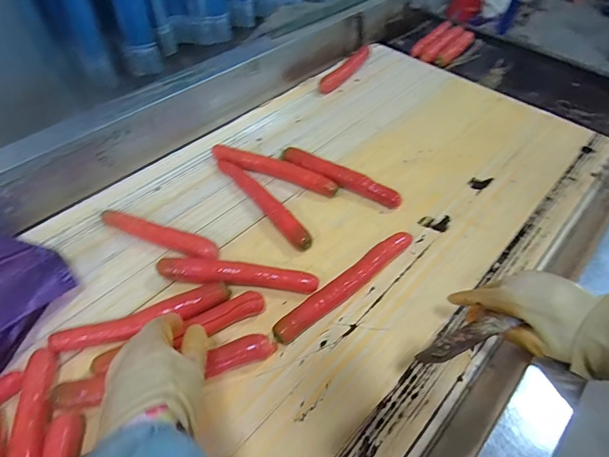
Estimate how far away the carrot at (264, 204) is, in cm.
68.6
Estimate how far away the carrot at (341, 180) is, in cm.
72.2
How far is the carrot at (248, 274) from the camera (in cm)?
58.1
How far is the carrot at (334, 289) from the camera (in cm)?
57.8
